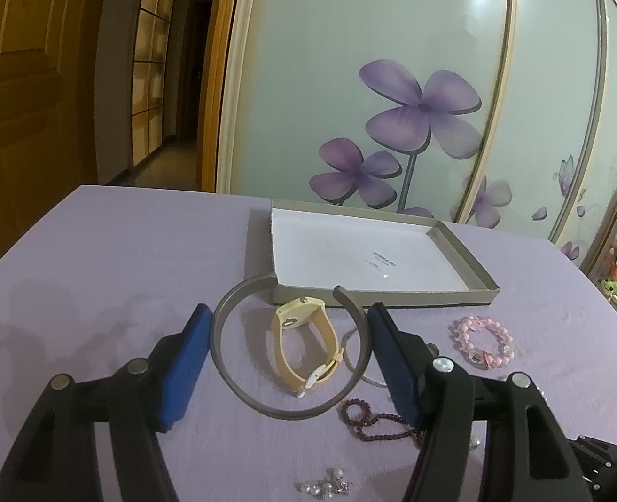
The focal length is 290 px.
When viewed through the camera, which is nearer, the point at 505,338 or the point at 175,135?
the point at 505,338

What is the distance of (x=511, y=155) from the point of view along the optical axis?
33.80 inches

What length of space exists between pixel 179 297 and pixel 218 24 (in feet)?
2.145

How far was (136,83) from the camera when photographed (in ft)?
6.361

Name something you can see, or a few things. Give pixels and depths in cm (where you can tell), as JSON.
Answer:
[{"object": "shallow grey box", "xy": [466, 255], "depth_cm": 40.0}, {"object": "beige watch band", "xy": [306, 344]}, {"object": "grey open bangle", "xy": [292, 412]}]

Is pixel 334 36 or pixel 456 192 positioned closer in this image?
pixel 334 36

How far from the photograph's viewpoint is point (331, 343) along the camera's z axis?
236 millimetres

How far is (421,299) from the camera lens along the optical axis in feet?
0.987

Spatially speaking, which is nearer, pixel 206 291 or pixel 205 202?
pixel 206 291

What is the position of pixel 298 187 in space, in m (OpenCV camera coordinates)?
(-0.028, -0.184, 0.830)

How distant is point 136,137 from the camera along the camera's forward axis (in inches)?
88.34

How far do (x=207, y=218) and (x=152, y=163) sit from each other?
2.920 meters

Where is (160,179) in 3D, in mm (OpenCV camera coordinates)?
(-1396, -675, 2422)

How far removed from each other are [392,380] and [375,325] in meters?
0.027

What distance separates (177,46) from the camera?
2529mm

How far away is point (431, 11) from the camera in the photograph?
0.548 metres

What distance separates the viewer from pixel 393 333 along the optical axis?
0.298 ft

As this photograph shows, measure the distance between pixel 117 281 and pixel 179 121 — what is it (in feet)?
12.097
